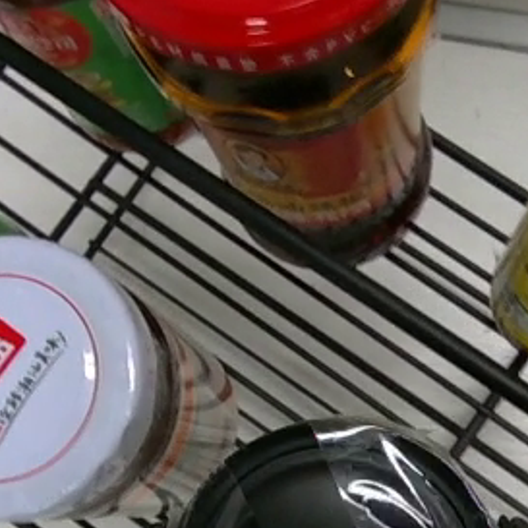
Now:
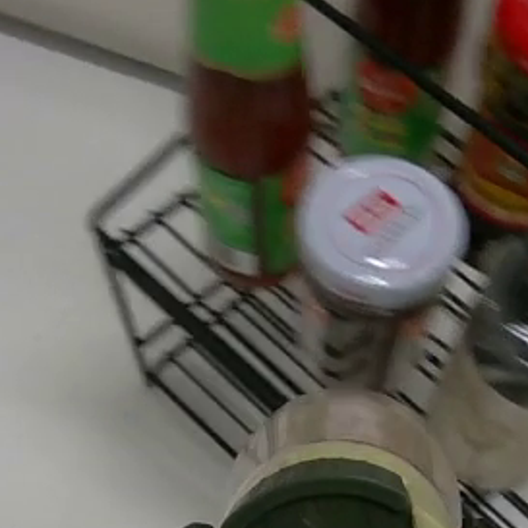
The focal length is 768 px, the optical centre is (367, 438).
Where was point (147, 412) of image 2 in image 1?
out of view
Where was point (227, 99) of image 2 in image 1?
out of view
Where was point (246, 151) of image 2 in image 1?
out of view
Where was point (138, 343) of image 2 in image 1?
out of view
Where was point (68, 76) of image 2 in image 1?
out of view
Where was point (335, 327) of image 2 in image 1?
hidden
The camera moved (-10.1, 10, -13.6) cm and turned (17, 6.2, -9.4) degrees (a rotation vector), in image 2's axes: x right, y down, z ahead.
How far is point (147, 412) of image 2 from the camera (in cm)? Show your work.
In image 1: out of view, so can't triangulate
Estimated depth ≈ 50.1 cm
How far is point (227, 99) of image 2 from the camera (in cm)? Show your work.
In image 1: out of view, so can't triangulate
Estimated depth ≈ 27.1 cm
